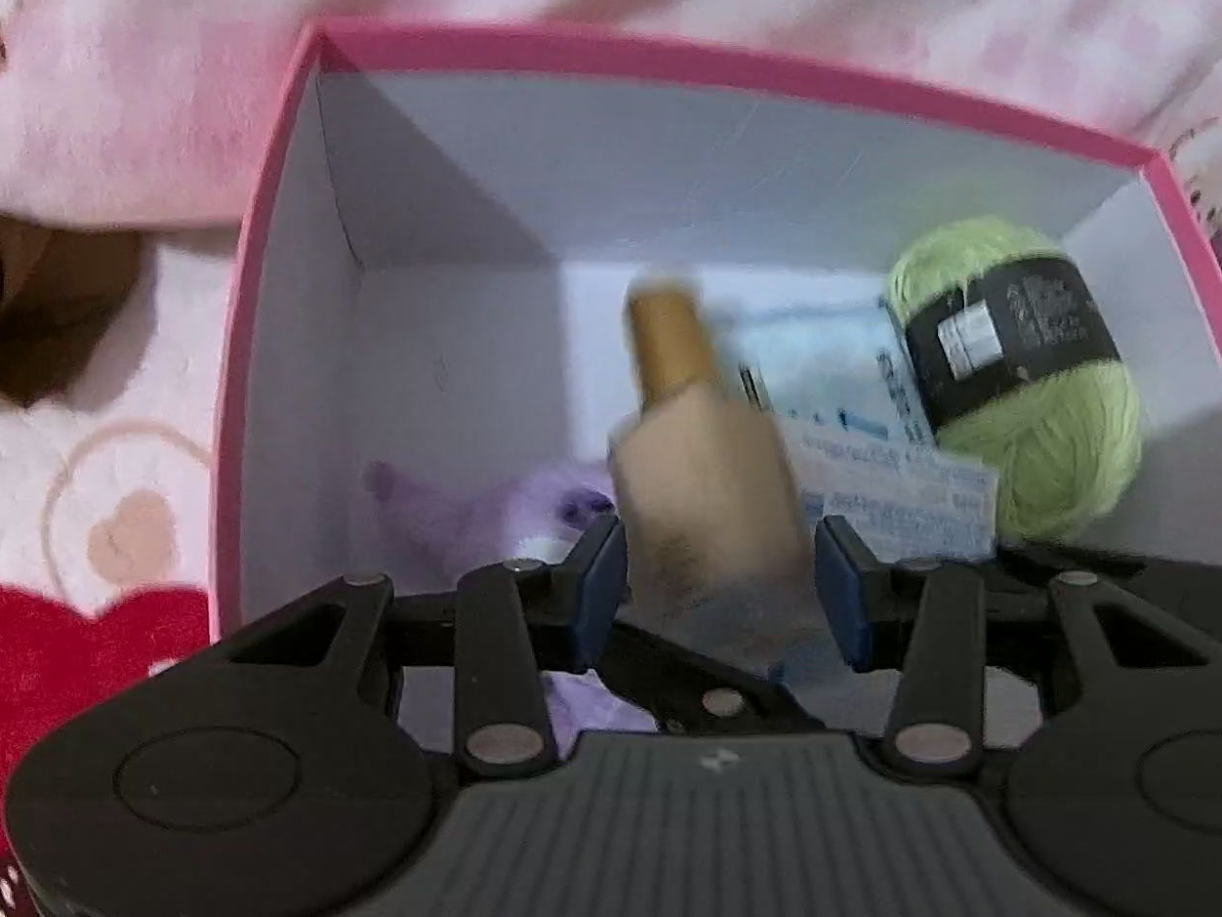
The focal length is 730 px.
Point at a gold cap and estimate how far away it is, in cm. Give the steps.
Location: (671, 348)
Opposite edges: (631, 349), (708, 334)
Apparent size = √((708 - 631)² + (349 - 334)²) = 78 px
Real size ≈ 1.9 cm
Distance from the camera = focal length · real size / apparent size = 730 · 1.9 / 78 = 17.8 cm
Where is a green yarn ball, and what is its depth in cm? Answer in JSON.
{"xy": [1061, 440], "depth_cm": 22.0}
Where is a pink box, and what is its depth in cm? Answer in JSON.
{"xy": [460, 202], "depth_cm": 21.0}
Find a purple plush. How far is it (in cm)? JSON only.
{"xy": [449, 520], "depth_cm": 20.6}
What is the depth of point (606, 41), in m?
0.159
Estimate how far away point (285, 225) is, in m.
0.133
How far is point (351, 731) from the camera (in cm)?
6.0
